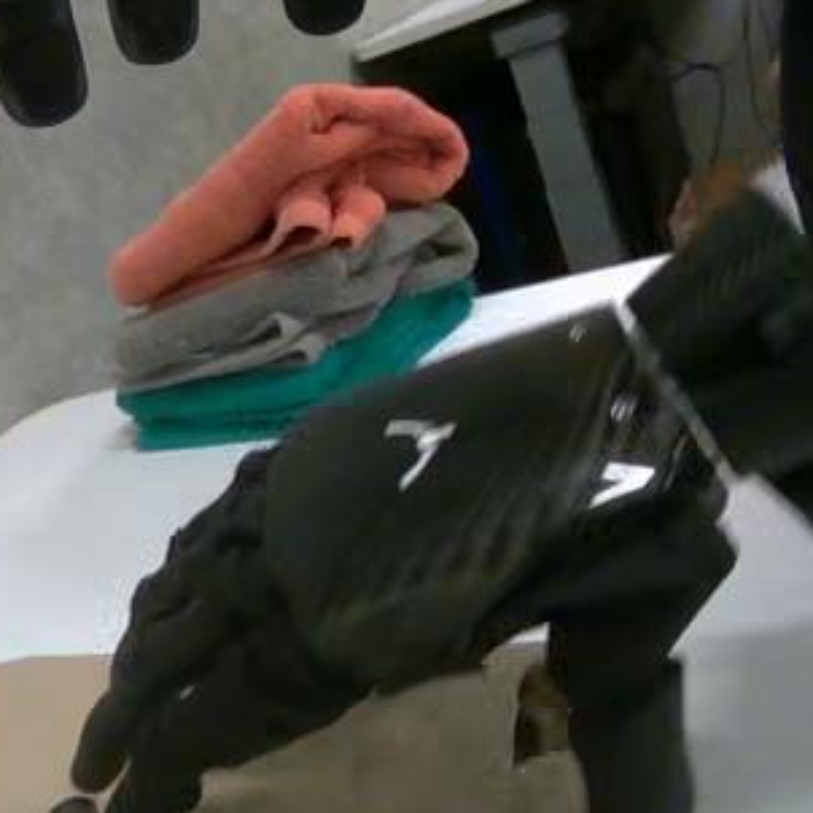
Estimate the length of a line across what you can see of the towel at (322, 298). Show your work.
Physical size ~ 25.7 cm
Edges: (120, 380), (472, 239)
Size in the image = sqrt((472 - 120)**2 + (380 - 239)**2) = 379 px
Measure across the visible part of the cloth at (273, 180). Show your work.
Physical size ~ 19.0 cm
Edges: (158, 215), (452, 127)
Size in the image = sqrt((452 - 158)**2 + (215 - 127)**2) = 307 px
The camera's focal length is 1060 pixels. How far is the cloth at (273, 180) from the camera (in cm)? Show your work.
Distance from the camera = focal length * physical size / size in the image = 1060 * 19.0 / 307 = 65.6 cm
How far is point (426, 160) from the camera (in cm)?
65.2
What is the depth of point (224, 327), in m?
0.65
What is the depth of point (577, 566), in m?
0.22
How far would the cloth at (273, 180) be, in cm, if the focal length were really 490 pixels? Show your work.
Distance from the camera = focal length * physical size / size in the image = 490 * 19.0 / 307 = 30.3 cm
